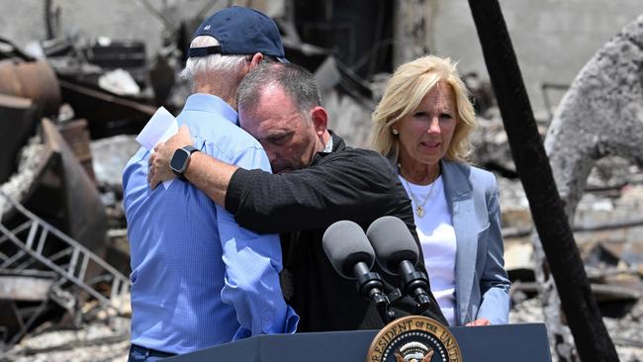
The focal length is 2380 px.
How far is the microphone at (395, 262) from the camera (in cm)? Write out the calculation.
Opposite edges: (386, 216), (423, 309)
True size across the view ≈ 24.0 cm
Size in pixels = √((423 − 386)² + (309 − 216)²) = 100 px
Distance = focal length × true size ÷ size in pixels = 2380 × 24.0 ÷ 100 = 571.2 cm
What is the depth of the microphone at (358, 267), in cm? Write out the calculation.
Opposite edges: (334, 223), (388, 322)
True size across the view ≈ 26.8 cm
Size in pixels = √((388 − 334)² + (322 − 223)²) = 113 px
Distance = focal length × true size ÷ size in pixels = 2380 × 26.8 ÷ 113 = 564.5 cm
